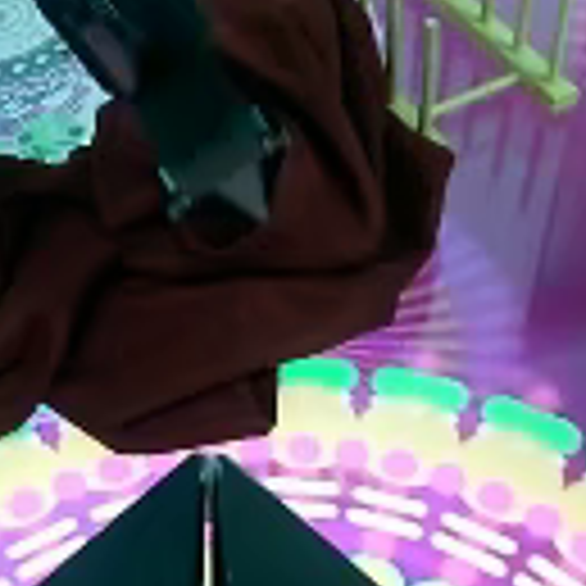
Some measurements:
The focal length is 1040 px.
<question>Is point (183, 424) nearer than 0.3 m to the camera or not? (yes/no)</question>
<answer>No.</answer>
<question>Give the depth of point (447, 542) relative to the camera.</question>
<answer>0.524 m.</answer>
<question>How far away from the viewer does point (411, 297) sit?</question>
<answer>0.641 m.</answer>
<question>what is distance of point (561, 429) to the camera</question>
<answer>0.567 m.</answer>
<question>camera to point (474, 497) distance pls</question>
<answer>0.542 m.</answer>
